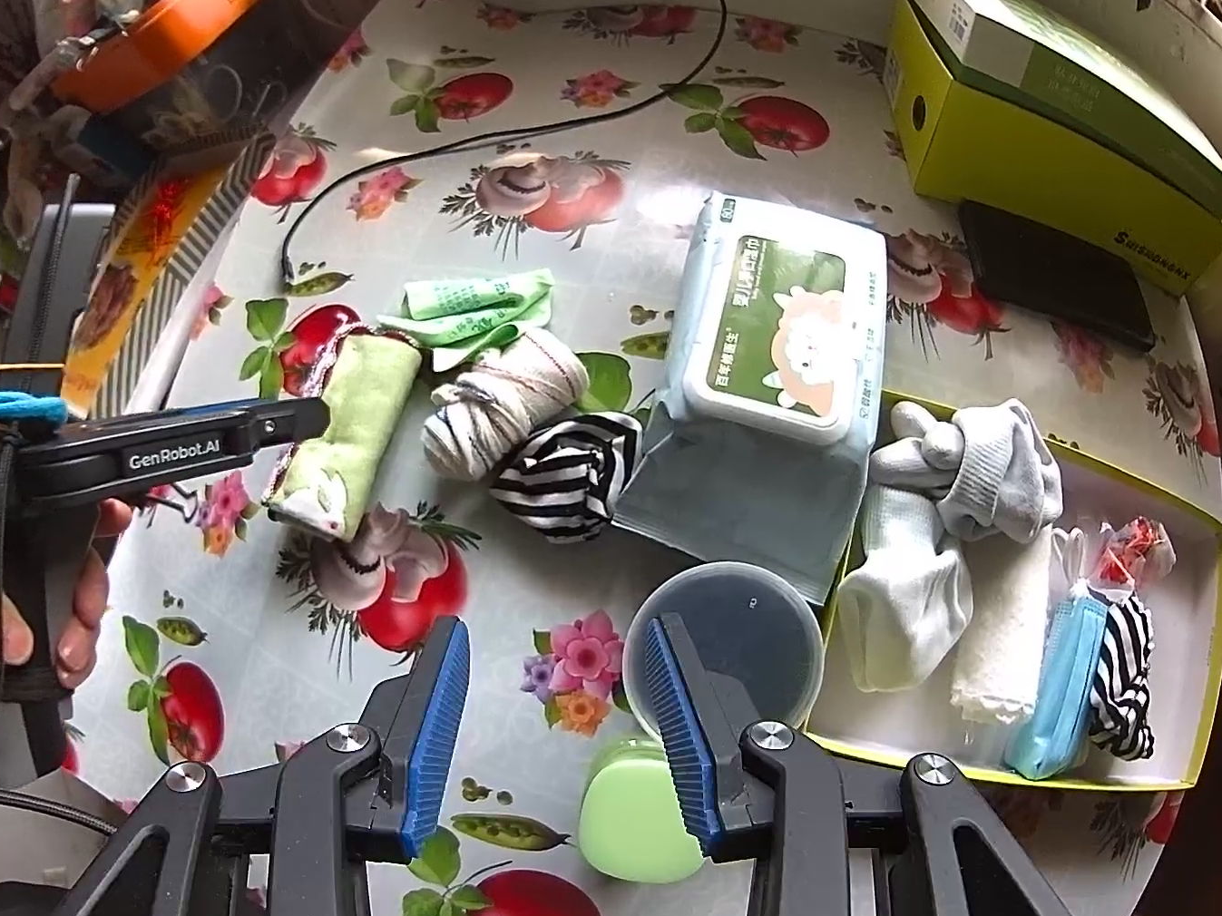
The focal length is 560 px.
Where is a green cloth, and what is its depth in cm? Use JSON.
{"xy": [455, 317], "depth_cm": 28.7}
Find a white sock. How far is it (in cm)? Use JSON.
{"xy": [904, 608], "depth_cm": 17.0}
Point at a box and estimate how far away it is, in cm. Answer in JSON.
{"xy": [970, 145], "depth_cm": 21.6}
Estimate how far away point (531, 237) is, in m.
0.317
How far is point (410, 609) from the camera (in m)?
0.270
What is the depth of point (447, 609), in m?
0.266
